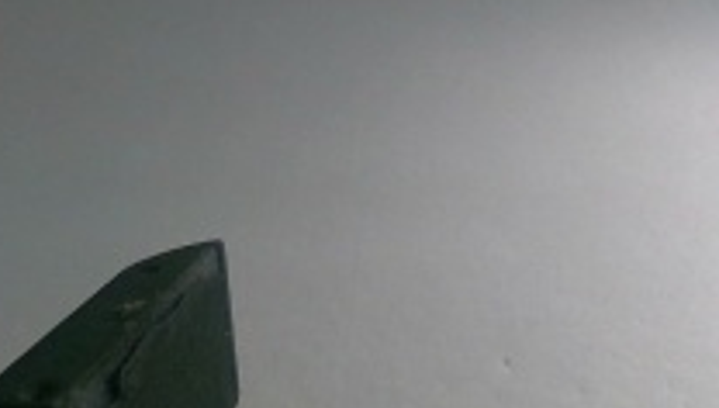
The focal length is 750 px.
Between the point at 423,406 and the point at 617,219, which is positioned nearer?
the point at 423,406

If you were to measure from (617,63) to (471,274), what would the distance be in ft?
0.28

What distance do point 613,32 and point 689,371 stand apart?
0.11 m

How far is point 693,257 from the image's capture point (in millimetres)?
164

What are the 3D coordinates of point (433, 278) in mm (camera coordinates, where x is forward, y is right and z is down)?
(161, 16, 16)

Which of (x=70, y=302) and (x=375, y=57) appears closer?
(x=70, y=302)

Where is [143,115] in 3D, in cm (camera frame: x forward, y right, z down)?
(19.3, -5.1, -2.1)

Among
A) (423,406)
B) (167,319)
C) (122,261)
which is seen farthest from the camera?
(122,261)

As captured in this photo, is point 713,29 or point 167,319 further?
point 713,29

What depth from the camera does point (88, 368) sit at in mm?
68

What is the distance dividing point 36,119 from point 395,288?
98 mm

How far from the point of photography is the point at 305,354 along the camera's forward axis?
5.94 inches

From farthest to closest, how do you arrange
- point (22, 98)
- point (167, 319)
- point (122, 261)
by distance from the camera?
point (22, 98), point (122, 261), point (167, 319)

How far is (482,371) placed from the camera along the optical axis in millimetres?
147

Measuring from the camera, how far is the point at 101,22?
21.5 cm

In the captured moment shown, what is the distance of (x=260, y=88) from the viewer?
199 mm

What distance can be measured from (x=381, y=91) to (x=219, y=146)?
0.04m

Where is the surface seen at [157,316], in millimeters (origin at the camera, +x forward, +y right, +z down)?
(78, -20, 11)

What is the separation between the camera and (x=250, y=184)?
0.18 meters

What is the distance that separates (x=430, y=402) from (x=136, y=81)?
113 millimetres

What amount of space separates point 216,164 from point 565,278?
85 millimetres

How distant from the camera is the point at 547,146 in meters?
0.19

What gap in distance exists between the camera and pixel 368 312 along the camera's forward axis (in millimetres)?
156
